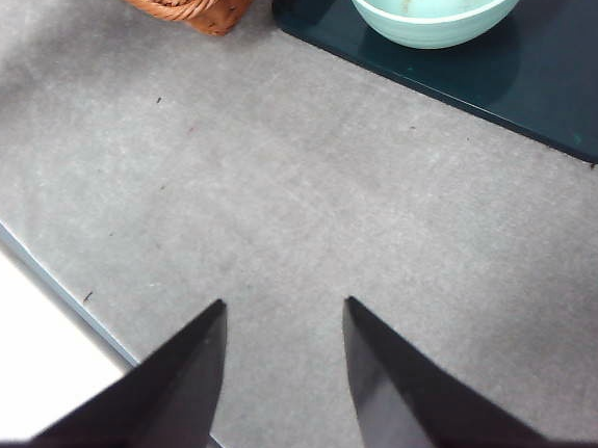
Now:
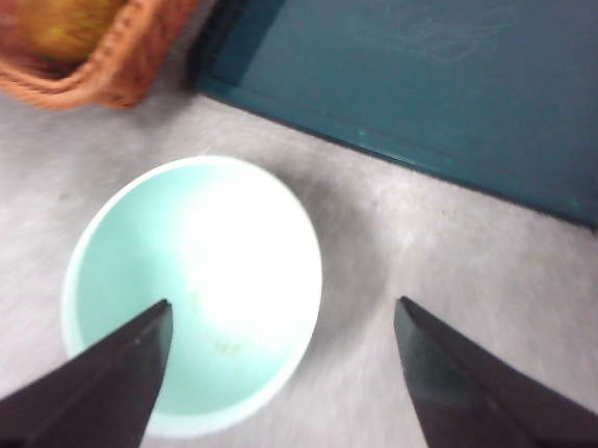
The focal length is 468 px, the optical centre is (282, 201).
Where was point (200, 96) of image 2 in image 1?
[279, 31]
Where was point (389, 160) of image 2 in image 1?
[429, 94]
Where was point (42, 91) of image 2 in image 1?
[160, 4]
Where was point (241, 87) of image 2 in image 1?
[317, 26]
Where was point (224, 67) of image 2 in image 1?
[303, 9]
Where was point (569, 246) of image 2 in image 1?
[568, 174]
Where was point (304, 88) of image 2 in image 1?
[367, 31]
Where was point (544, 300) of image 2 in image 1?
[539, 213]
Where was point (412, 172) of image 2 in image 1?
[447, 105]
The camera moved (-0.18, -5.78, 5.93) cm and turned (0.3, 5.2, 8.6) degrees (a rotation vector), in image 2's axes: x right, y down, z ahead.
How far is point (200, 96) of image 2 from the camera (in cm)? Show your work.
In image 1: (279, 31)
Lens distortion: small
Without the rotation = (279, 31) rotated by (-0.3, -5.2, -8.6) degrees = (211, 38)
Shift in y = 38 − 96 = -58 px
Pixels from centre = 38 − 201 = -163 px
Depth = (focal length × move down − pixels from centre × move ahead) / shift = (468 × (-5.78) − (-163) × 5.93) / (-58) = (-2705.04 − (-966.59)) / (-58) = -1738.45 / (-58) = 30.0 cm
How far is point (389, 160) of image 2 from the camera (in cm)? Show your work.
In image 1: (429, 94)
Lens distortion: small
Without the rotation = (429, 94) rotated by (-0.3, -5.2, -8.6) degrees = (367, 82)
Shift in y = 82 − 160 = -78 px
Pixels from centre = 82 − 201 = -119 px
Depth = (focal length × move down − pixels from centre × move ahead) / shift = (468 × (-5.78) − (-119) × 5.93) / (-78) = (-2705.04 − (-705.67)) / (-78) = -1999.37 / (-78) = 25.6 cm
